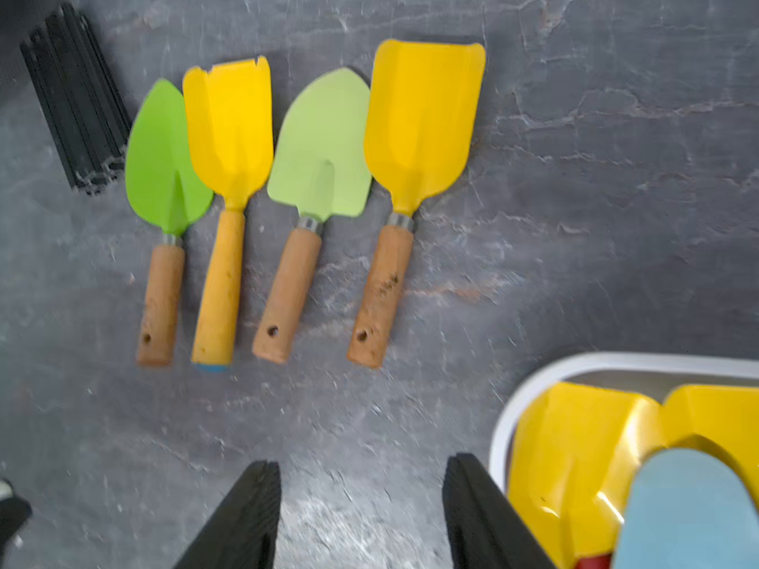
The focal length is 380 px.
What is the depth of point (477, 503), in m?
0.081
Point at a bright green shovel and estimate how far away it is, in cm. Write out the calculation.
Position in the image: (168, 192)
Edge pixels: (161, 80), (177, 310)
Apparent size = sqrt((177 - 161)^2 + (310 - 80)^2) = 231 px
Physical size: about 16.5 cm
Distance = focal length * physical size / apparent size = 380 * 16.5 / 231 = 27.1 cm
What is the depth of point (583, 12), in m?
0.234
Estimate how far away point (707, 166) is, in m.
0.210
